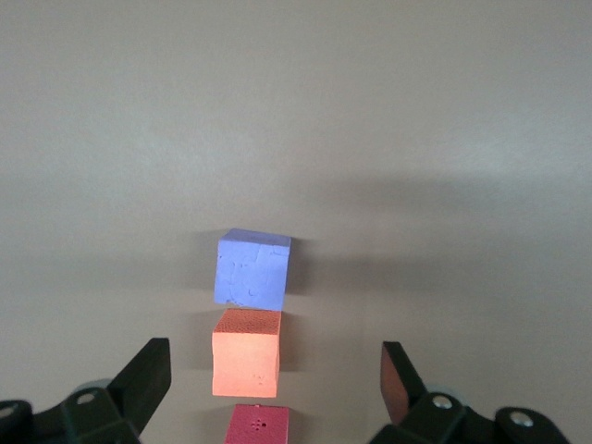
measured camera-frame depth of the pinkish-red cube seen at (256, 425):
0.367 m
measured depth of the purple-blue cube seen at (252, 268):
0.314 m
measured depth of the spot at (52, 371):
0.392 m
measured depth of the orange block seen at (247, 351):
0.323 m
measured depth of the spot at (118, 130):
0.353 m
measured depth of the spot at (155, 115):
0.351 m
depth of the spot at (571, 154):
0.352 m
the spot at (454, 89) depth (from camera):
0.344 m
